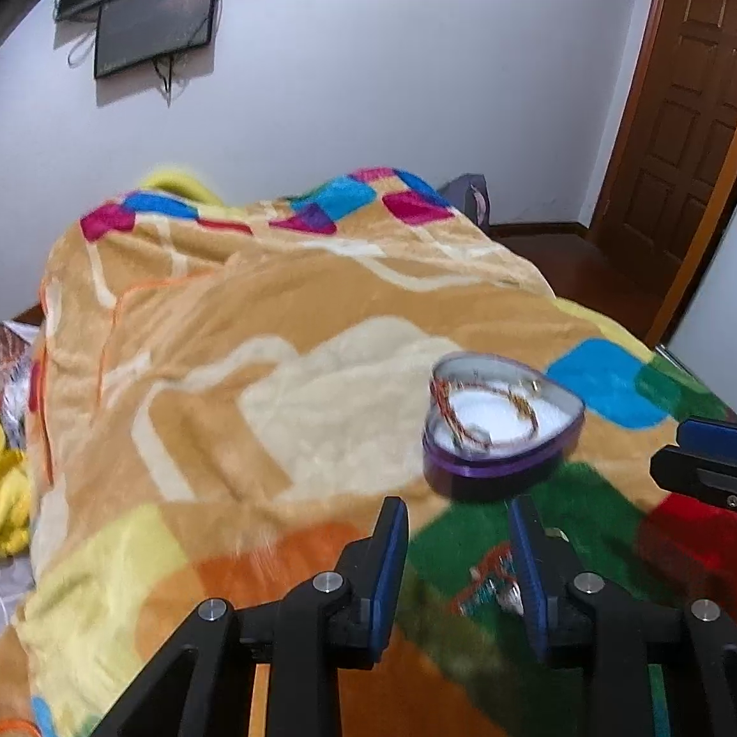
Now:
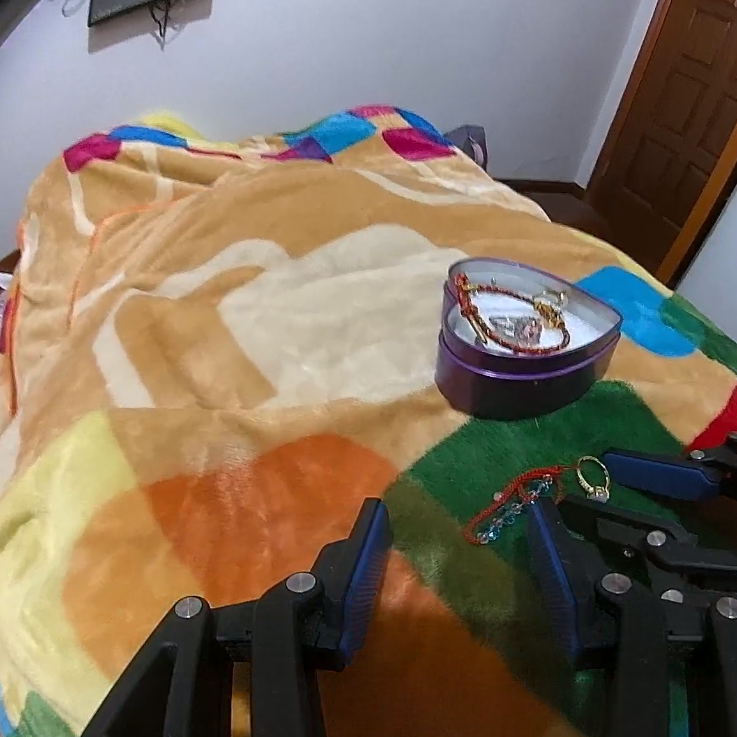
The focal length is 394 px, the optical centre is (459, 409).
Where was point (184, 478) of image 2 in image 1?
[225, 558]
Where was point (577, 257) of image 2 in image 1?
[557, 335]
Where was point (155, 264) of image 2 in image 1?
[178, 355]
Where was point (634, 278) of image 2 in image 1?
[614, 347]
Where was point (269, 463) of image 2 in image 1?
[290, 544]
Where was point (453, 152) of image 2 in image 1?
[451, 213]
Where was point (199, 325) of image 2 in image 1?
[224, 421]
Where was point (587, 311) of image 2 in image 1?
[557, 398]
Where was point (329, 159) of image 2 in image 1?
[333, 227]
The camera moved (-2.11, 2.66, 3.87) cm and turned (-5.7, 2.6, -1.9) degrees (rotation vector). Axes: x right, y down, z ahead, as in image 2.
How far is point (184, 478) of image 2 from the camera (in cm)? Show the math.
In image 1: (225, 558)
Lens distortion: too large to triangulate
Depth by eye ≈ 11.4 cm
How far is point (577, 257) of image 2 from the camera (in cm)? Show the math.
In image 1: (557, 335)
Lens distortion: too large to triangulate
Depth by eye ≈ 29.3 cm
